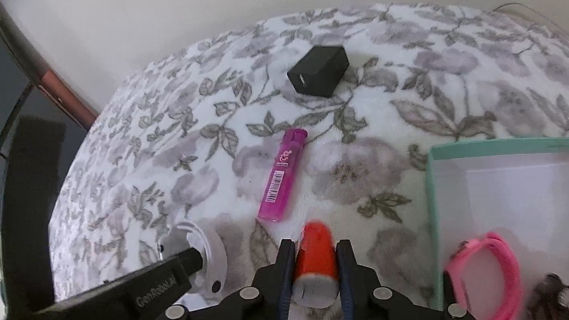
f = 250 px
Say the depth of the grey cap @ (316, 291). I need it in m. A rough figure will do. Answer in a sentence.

The depth of the grey cap @ (316, 291) is 0.09 metres.

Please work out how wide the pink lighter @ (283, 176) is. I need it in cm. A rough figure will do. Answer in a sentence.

A gripper closing on the pink lighter @ (283, 176) needs an opening of about 2 centimetres.

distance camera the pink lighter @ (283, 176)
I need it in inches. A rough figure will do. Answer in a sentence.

From where the picture was taken, the pink lighter @ (283, 176) is about 8 inches away.

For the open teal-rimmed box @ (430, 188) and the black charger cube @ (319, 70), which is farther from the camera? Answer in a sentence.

Between the black charger cube @ (319, 70) and the open teal-rimmed box @ (430, 188), the one that lies farther from the camera is the black charger cube.

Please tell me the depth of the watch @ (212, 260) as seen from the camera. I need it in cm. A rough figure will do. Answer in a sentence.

The watch @ (212, 260) is at a depth of 15 centimetres.

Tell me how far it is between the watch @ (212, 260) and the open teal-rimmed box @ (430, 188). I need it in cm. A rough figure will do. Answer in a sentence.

The watch @ (212, 260) and the open teal-rimmed box @ (430, 188) sit about 15 centimetres from each other.

